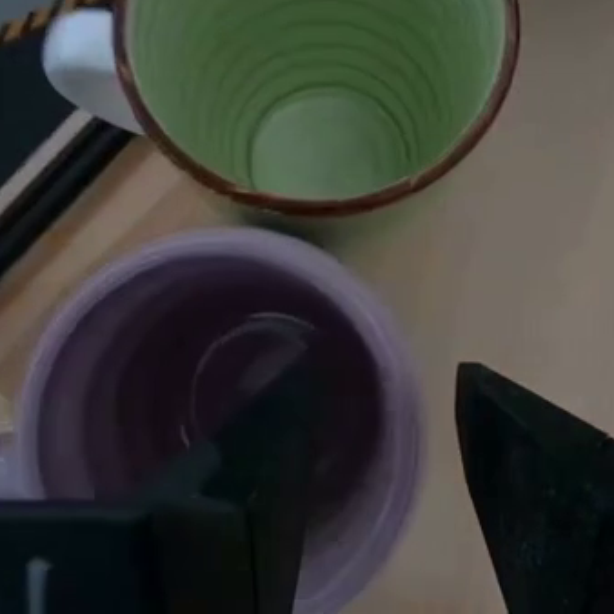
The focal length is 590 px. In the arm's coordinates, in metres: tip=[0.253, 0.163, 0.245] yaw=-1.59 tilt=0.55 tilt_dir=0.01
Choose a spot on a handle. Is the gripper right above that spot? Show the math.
Handle: pixel (77, 44)
Where the gripper would land: (376, 403)
Error right in the picture ≈ -0.075 m
Error up in the picture ≈ 0.084 m
Picture right, in the arm's axes = (cos(yaw), sin(yaw)) = (cos(-1.59), sin(-1.59)) = (-0.019, -1.000)
Picture up, in the arm's axes = (-sin(yaw), cos(yaw)) = (1.000, -0.019)
Move = error right × picture right + error up × picture up = -0.075 × (-0.019, -1.000) + 0.084 × (1.000, -0.019) = (0.085, 0.073) m
New position = tip + move = (0.253, 0.163) + (0.085, 0.073) = (0.338, 0.236) m
Distance to move = √(0.085² + 0.073²) = 0.112 m
Lined up (within 0.02 m)? 0.112 ≥ 0.02, so no
